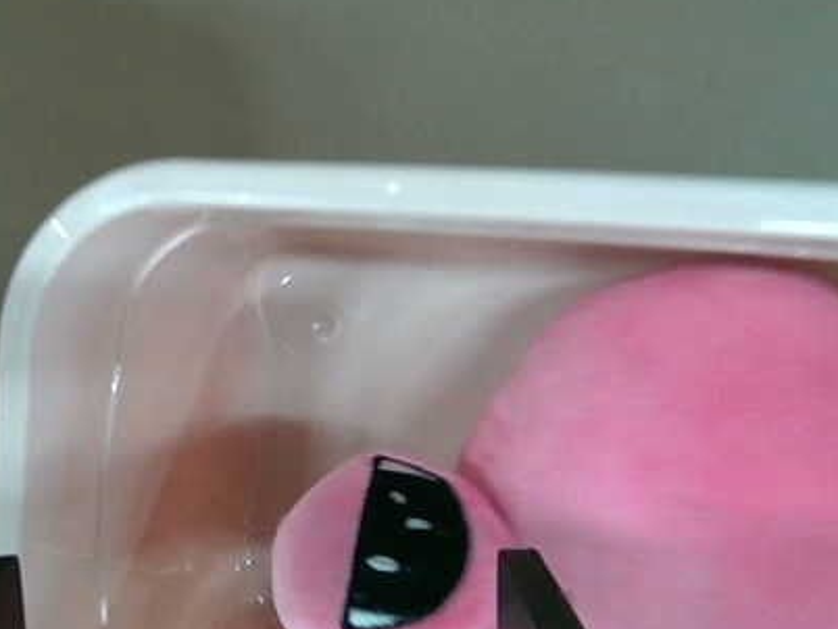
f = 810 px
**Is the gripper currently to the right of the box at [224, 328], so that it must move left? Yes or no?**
yes

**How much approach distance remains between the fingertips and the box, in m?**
approximately 0.194 meters

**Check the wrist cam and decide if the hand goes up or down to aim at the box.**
up

